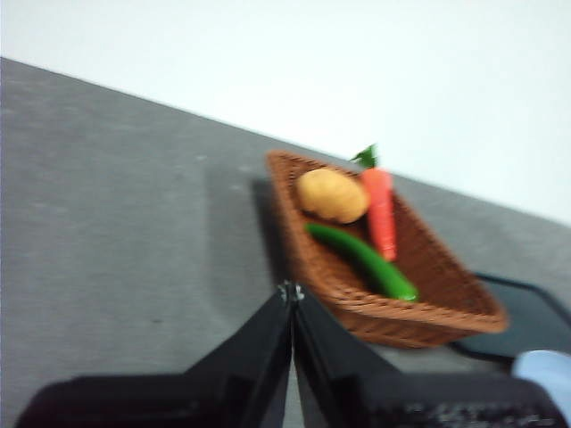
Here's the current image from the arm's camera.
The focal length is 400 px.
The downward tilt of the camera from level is 26 degrees.
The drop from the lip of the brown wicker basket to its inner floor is 5.2 cm.
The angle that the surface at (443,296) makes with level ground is 65 degrees.
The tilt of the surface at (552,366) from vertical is 47 degrees.
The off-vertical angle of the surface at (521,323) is 89 degrees.
